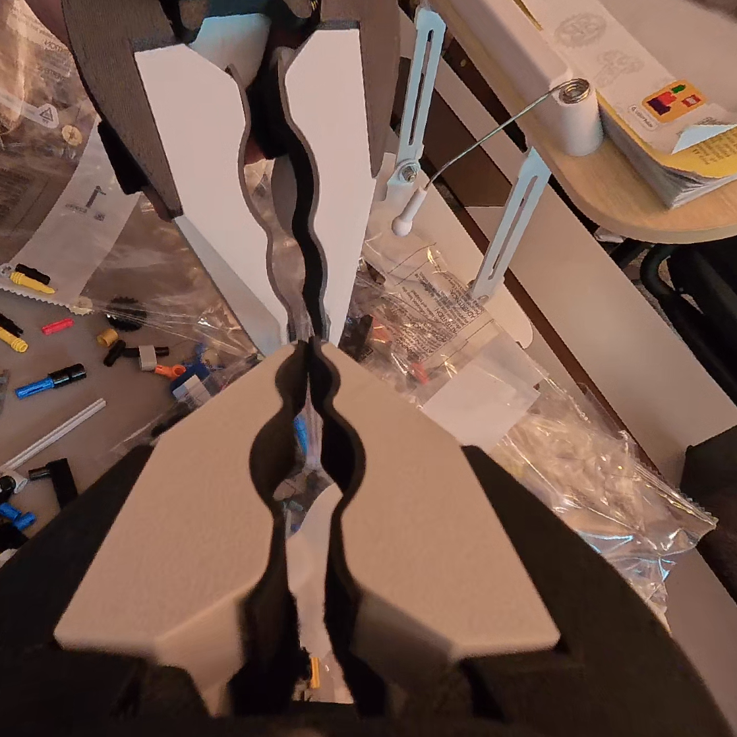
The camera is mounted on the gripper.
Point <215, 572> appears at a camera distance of 68 millimeters.
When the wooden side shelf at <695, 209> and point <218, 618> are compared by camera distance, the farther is the wooden side shelf at <695, 209>.
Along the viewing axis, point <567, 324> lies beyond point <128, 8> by 345 millimeters.
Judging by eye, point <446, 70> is 687 millimeters from the camera.
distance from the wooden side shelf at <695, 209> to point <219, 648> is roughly 236 millimeters
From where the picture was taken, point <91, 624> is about 60 millimeters away.
